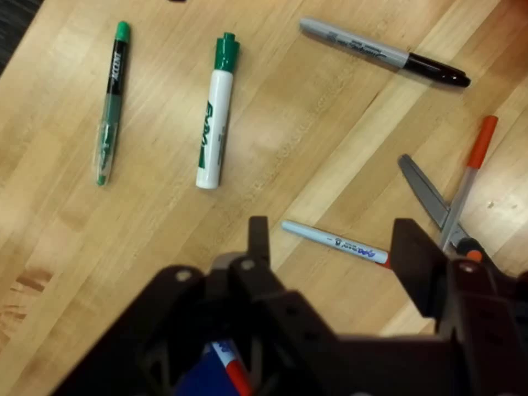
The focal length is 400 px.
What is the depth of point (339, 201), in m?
0.34
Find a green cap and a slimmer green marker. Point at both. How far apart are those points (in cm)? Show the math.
Green cap: pixel (227, 44), depth ≈ 31.4 cm
Slimmer green marker: pixel (115, 87), depth ≈ 33.0 cm
Offset across the image ≈ 9.8 cm
Depth offset = 33.0 - 31.4 = 1.6 cm
Straight-line distance = sqrt(offset across the image^2 + depth offset^2) = sqrt(9.8^2 + 1.6^2) = 9.9 cm
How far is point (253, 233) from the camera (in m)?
0.15
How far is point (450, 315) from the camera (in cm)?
11.2
